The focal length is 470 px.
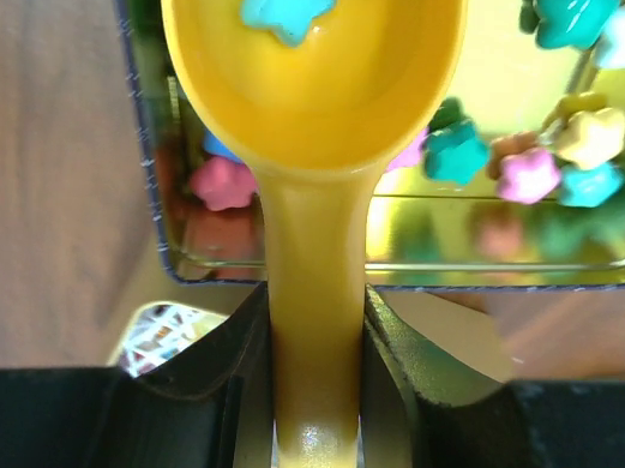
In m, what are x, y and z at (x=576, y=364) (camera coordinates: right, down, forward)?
(0.174, 0.086, 0.305)

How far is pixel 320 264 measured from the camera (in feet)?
0.32

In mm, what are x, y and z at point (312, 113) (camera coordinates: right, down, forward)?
(0, -27, 105)

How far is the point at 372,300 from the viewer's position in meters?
0.12

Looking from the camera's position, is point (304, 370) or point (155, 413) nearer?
point (155, 413)

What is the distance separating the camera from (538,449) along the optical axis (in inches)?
1.23

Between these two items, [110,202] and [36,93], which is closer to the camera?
[36,93]

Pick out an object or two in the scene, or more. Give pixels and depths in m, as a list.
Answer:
- yellow scoop [312,119]: 0.104 m

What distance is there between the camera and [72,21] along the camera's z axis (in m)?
0.14

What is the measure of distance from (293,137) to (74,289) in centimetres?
17.3

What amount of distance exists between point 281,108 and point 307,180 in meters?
0.02

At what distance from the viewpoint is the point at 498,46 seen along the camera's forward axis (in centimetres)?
14.8

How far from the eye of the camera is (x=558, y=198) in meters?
0.18

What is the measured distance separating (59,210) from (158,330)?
0.230 ft

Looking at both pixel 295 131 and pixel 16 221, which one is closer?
pixel 295 131

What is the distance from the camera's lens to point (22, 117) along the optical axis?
0.16 m

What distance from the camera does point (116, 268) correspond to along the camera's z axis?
0.22 metres

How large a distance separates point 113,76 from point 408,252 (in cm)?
11.7
